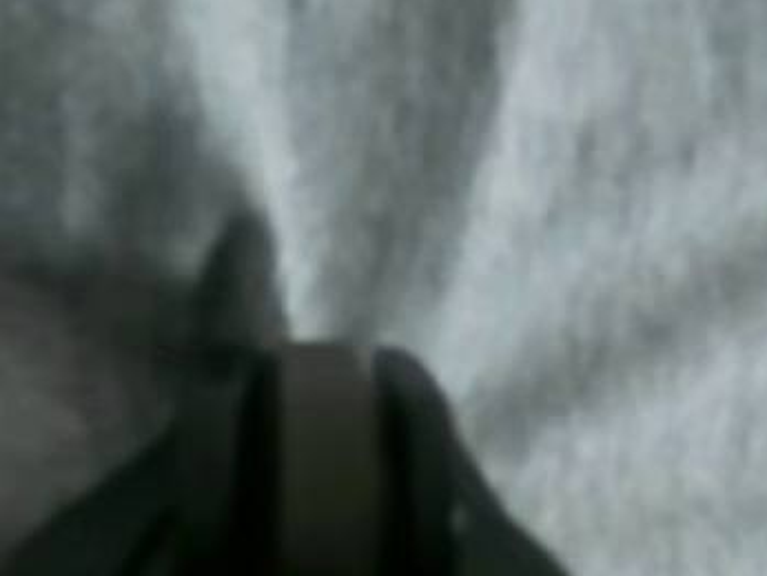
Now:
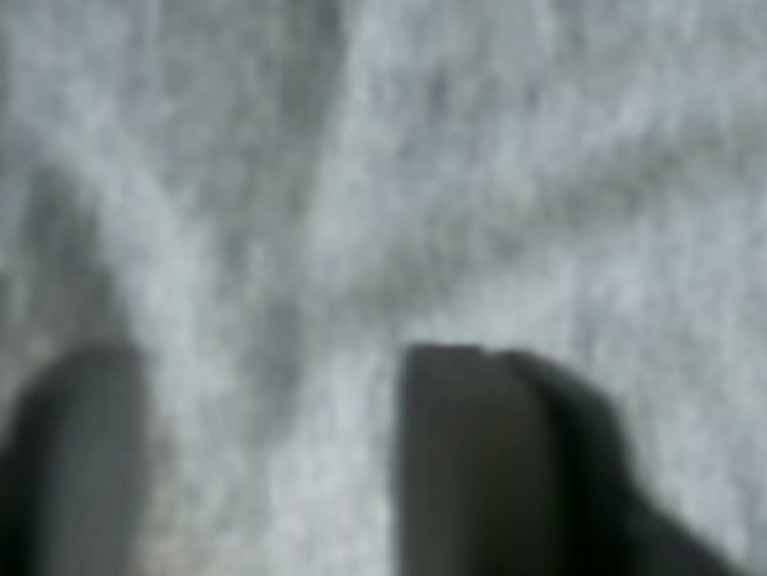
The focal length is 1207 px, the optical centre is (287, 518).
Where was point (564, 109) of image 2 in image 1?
[721, 166]
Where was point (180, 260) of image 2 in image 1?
hidden
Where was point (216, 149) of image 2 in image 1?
[340, 218]
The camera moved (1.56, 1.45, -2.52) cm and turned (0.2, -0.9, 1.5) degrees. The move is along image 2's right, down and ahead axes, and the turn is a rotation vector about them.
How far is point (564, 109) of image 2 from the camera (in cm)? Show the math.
Same point in image 1: (721, 166)
Lens distortion: small
With the camera's turn undone = (721, 166) rotated by (-0.2, 0.9, -1.5) degrees = (733, 157)
Shift in x = 733 − 564 = 169 px
Pixels from centre = 733 − 287 = 446 px
Depth = (focal length × move right − pixels from centre × move ahead) / shift = (1207 × 1.56 − 446 × (-2.52)) / 169 = (1882.92 − (-1123.92)) / 169 = 3006.84 / 169 = 17.8 cm
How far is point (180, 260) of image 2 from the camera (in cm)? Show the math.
Same point in image 1: hidden, so can't triangulate
Depth by eye ≈ 14.8 cm
